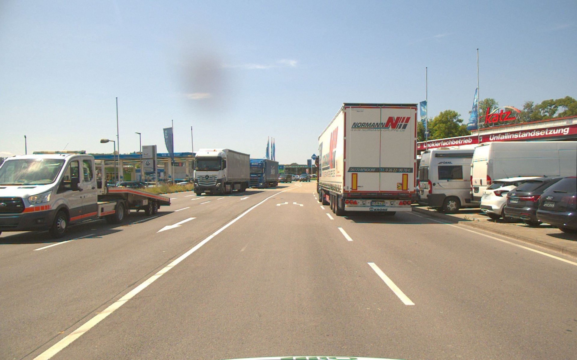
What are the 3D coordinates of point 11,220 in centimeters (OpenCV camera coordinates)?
(-660, 97, 1136)

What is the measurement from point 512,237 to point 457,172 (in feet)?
36.5

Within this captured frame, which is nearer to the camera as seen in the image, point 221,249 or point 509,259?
point 509,259

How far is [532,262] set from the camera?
8.70m

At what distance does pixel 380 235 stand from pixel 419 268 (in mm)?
4492

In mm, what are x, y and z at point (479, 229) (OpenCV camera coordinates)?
(5391, 1440, 14023)

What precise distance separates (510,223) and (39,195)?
13468 millimetres

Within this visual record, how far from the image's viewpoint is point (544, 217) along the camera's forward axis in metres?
11.8

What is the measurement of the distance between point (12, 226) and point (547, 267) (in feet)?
39.7

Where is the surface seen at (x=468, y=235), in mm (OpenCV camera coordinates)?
(4612, 1463, 12794)

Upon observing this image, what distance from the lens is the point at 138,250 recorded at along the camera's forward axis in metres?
10.2

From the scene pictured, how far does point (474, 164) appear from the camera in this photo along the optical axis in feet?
66.6

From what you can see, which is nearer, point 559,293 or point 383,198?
point 559,293

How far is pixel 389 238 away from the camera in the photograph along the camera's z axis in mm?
12492

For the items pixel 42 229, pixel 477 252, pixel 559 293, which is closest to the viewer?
pixel 559 293

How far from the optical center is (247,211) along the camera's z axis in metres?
21.0

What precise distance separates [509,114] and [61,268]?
48.4m

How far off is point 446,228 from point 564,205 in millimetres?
3721

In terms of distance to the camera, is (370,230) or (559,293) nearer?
(559,293)

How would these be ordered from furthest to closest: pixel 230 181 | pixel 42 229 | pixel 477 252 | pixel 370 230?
pixel 230 181 > pixel 370 230 > pixel 42 229 > pixel 477 252

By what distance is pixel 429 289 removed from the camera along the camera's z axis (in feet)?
22.4

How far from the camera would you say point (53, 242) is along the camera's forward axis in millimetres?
12032

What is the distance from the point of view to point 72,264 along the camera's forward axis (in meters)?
8.82
